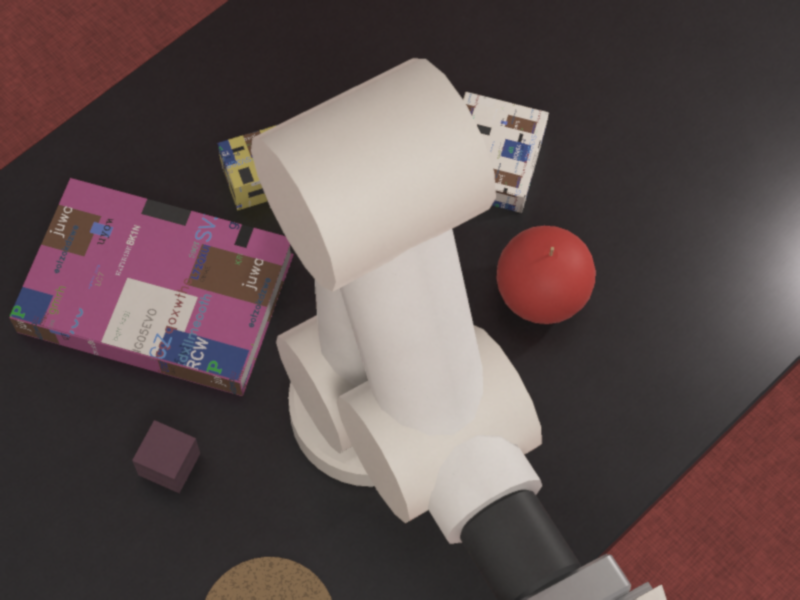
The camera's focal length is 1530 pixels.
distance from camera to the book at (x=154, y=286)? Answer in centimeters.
117.3
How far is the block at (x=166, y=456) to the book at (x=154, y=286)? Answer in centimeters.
14.1
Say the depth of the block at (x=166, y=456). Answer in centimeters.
111.0
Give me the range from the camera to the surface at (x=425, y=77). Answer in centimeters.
80.7
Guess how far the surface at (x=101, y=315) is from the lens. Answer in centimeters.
116.2
